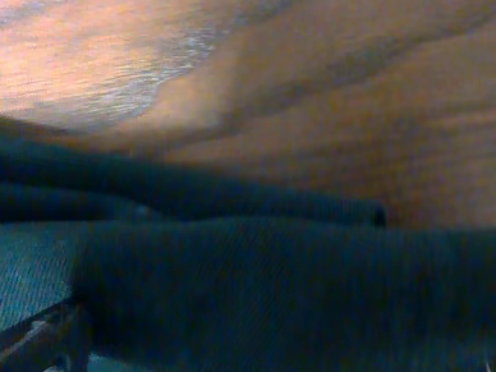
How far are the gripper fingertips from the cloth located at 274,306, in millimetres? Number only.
9
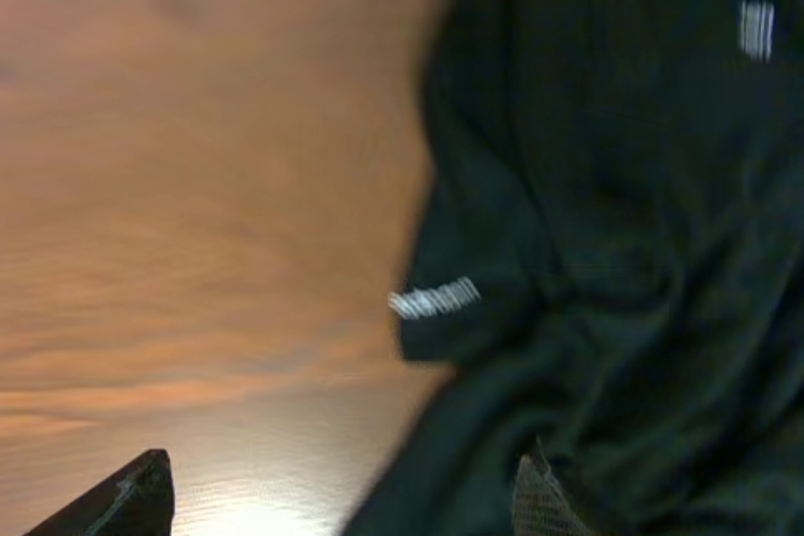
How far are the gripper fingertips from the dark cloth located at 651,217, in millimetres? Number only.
285
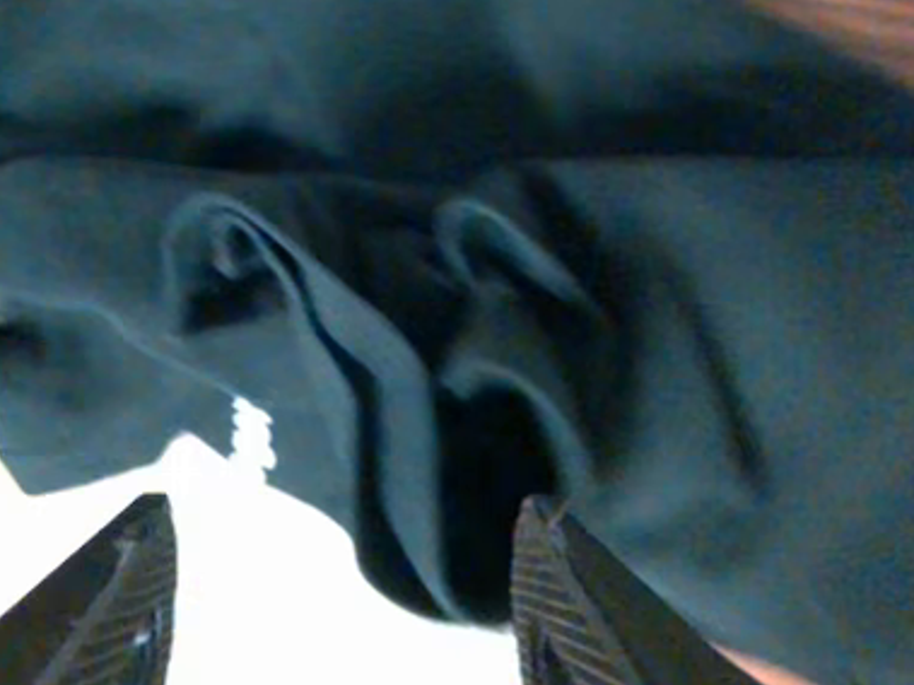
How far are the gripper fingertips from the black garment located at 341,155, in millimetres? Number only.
141
